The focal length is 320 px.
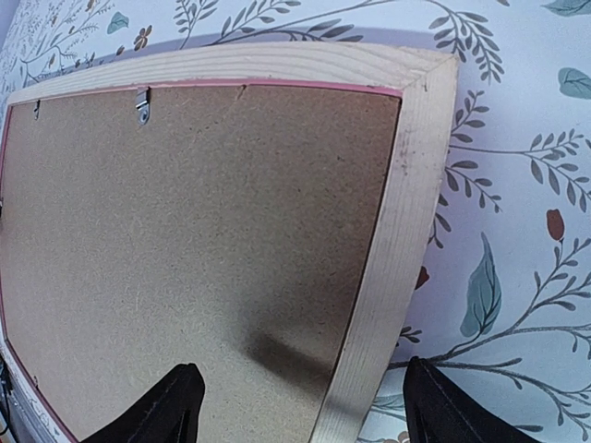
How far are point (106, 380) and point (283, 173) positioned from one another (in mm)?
168

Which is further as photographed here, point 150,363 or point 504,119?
point 150,363

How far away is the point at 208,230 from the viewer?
116 millimetres

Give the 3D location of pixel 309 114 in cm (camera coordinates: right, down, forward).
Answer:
(0.4, -3.4, 9.8)

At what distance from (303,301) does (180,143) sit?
79 millimetres

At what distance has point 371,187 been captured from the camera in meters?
0.091

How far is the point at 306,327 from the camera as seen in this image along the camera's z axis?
100 mm

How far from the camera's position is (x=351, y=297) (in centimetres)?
9.4

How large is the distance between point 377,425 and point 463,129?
110 mm

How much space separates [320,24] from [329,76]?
0.034 meters

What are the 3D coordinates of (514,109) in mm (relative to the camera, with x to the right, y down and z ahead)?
(69, -35, 79)

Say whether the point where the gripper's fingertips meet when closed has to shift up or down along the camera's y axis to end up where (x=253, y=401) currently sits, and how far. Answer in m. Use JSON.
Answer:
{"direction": "down", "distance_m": 0.019}

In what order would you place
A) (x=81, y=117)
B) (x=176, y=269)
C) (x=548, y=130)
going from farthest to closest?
(x=81, y=117) > (x=176, y=269) > (x=548, y=130)

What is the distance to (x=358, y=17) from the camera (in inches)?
3.91

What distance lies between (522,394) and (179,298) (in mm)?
137

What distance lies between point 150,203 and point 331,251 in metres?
0.084

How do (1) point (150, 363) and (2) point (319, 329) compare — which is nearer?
(2) point (319, 329)

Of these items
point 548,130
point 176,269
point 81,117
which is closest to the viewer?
point 548,130

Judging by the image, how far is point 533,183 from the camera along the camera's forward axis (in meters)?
0.078

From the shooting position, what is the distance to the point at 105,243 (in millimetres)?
144

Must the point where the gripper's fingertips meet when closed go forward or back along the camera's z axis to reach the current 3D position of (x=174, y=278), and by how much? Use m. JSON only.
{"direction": "forward", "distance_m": 0.030}

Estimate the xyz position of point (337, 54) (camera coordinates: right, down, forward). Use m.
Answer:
(0.013, -0.052, 0.090)

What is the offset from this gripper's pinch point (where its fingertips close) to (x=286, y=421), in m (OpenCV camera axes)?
(-0.005, 0.025, 0.010)

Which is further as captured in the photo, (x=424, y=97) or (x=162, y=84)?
(x=162, y=84)

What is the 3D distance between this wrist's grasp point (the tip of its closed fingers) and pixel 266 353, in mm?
19

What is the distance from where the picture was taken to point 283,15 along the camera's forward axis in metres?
0.112

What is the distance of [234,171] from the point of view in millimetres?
111
